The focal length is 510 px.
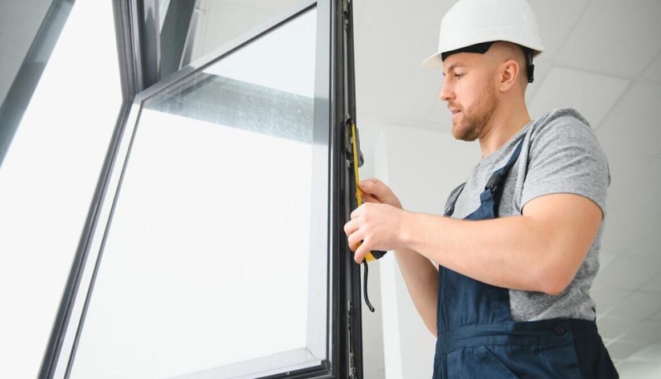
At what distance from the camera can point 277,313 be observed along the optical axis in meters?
0.89

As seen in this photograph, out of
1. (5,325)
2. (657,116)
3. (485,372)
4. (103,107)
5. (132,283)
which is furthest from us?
(657,116)

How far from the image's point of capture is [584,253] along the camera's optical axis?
78 centimetres

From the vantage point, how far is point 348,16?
1.18 metres

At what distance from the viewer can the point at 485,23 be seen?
3.81 feet

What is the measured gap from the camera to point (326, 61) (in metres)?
1.10

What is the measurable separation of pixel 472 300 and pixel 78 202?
1.06 meters

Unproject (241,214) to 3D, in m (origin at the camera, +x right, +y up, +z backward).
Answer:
(-0.19, -0.05, -1.11)

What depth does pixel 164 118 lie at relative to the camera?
5.00ft

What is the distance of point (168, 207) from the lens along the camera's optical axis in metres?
1.28

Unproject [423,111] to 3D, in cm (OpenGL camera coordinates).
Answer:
(49, 41, -273)

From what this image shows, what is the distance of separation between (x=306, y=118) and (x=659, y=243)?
3897 millimetres

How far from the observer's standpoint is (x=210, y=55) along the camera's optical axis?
5.07 ft

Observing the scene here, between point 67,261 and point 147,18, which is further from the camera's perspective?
point 147,18

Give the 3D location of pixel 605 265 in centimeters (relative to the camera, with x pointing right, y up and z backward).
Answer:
(219, -61, -410)

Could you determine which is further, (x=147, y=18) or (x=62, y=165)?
(x=147, y=18)

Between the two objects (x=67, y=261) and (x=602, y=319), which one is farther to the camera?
(x=602, y=319)

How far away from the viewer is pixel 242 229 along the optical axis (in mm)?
1086

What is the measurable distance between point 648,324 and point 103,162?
547cm

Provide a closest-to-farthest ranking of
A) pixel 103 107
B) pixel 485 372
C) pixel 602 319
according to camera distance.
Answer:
pixel 485 372 → pixel 103 107 → pixel 602 319

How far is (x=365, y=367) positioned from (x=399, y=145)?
3947mm

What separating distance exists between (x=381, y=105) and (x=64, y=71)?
1.75 m

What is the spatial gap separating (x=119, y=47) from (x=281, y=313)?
1.09m
